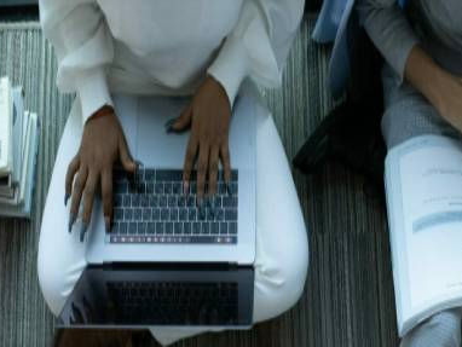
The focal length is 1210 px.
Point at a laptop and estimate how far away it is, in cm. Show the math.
Pixel: (172, 233)
Opposite edges: (143, 328), (240, 98)
Size in the image = sqrt((240 - 143)^2 + (328 - 98)^2) = 250 px
Actual size ≈ 39.2 cm
Distance from the camera = focal length * actual size / size in the image = 1210 * 39.2 / 250 = 189.7 cm
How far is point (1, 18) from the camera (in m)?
2.339
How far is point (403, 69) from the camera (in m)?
1.924
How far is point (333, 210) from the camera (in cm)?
221.9
